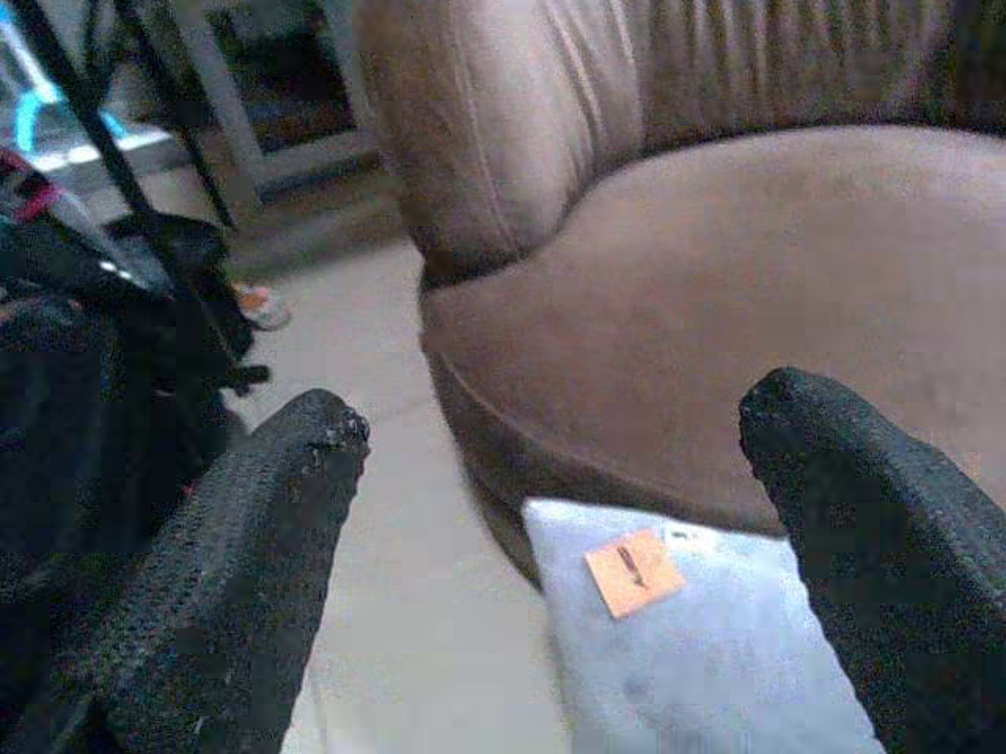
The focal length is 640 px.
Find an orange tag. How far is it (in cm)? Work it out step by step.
Position in the image: (634, 572)
Endpoints: (599, 588), (667, 554)
Size in pixels = √((667 − 599)² + (588 − 554)²) = 76 px
Physical size ≈ 5.0 cm
Depth = focal length × physical size / size in pixels = 640 × 5.0 / 76 = 42.1 cm
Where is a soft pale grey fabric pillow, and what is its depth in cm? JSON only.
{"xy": [725, 666], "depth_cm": 37.8}
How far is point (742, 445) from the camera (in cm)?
10.8
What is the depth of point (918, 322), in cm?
46.2
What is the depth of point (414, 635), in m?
0.78
